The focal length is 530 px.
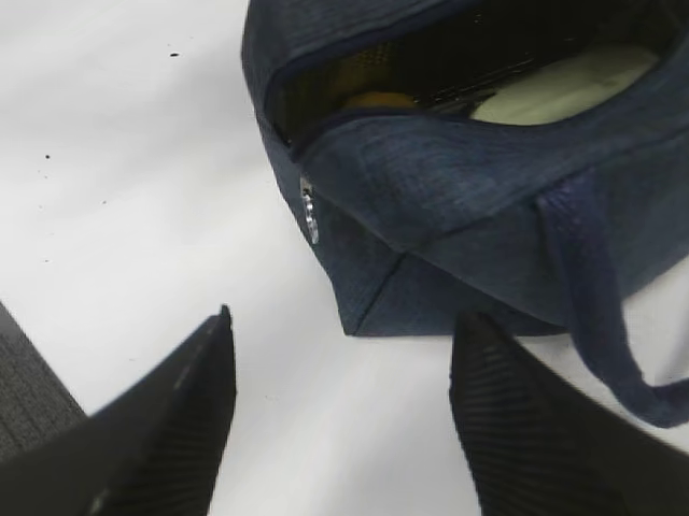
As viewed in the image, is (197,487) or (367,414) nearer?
(197,487)

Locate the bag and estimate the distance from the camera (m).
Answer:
[484,205], 0.140 m

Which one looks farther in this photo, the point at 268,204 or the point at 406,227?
the point at 268,204

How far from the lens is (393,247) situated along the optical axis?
168 millimetres

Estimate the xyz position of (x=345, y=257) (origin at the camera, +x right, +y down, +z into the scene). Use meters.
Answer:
(-0.001, 0.009, 0.251)

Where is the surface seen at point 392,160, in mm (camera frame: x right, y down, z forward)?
(13, -23, 153)

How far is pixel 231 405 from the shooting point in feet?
0.383

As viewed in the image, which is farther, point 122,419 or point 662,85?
point 662,85

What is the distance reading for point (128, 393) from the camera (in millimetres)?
85

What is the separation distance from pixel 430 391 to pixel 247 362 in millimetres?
97

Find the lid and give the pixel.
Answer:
[571,92]

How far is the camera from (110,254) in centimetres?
33.1

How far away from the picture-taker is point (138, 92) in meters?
0.422

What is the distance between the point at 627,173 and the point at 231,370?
0.120 metres

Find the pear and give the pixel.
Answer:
(371, 100)

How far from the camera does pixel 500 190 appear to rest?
0.456ft

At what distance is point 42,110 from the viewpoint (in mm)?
415

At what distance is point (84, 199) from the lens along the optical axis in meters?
0.359

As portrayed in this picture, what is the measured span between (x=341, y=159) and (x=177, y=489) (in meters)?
0.104
